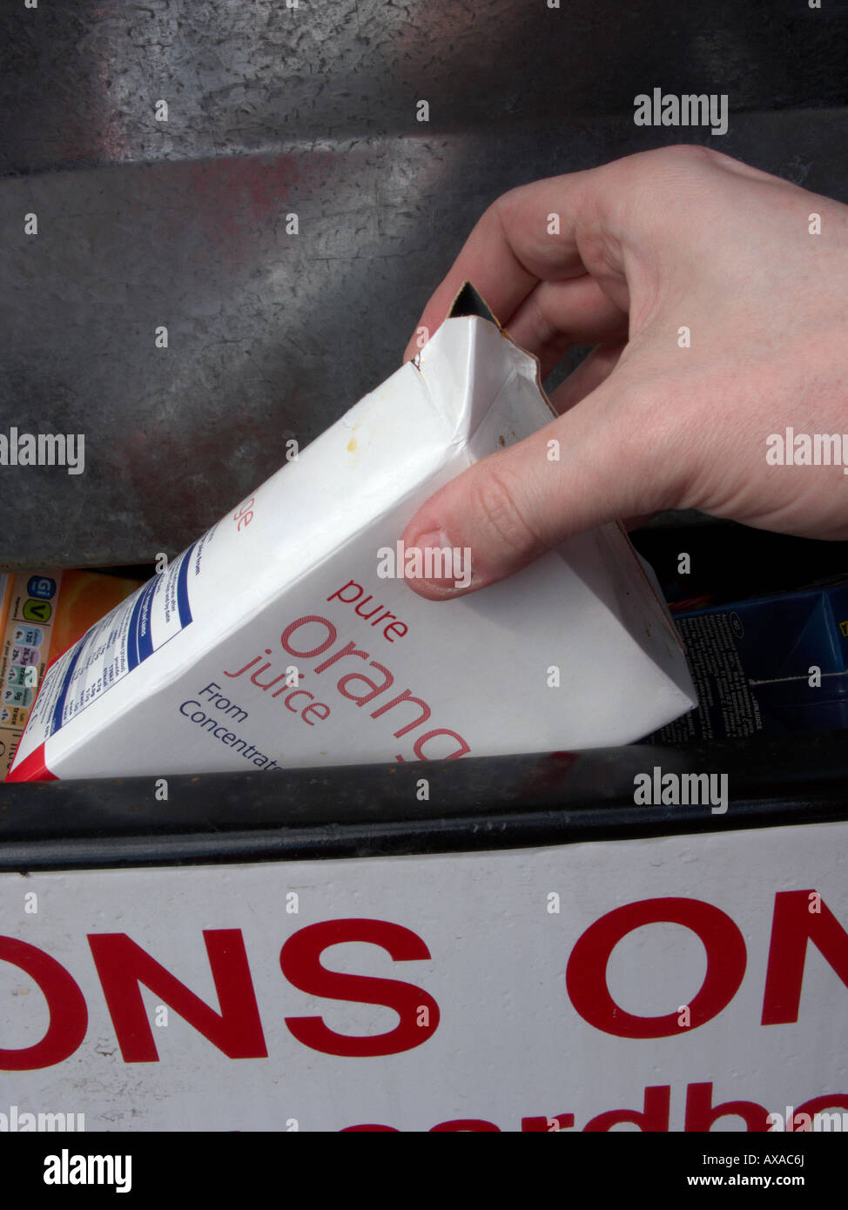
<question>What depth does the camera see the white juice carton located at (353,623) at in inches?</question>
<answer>12.3 in</answer>
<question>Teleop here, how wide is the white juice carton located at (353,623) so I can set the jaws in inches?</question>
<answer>3.3 in</answer>
